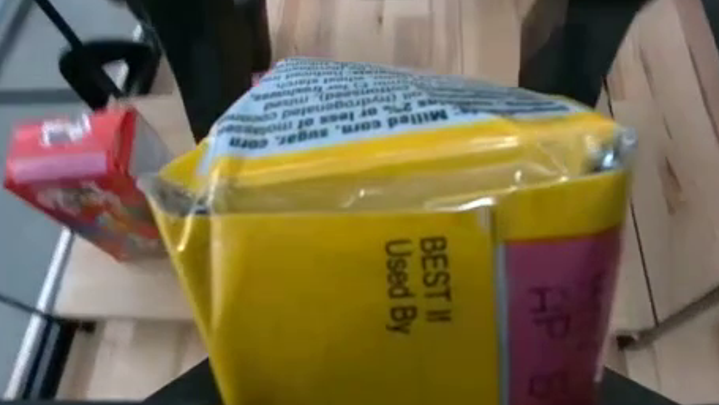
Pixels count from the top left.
Looking through the camera, the point at <29, 339> is about 15.1 in away.
The point at <591, 217> appears at a camera distance of 2.0 in.
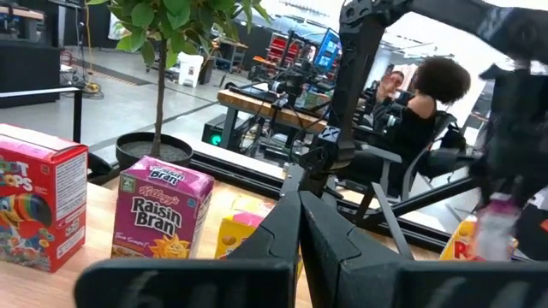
Looking through the camera, the point at <502, 180> is about 14.4 in away.
The point at <157, 183> appears at a camera distance of 9.2 in.
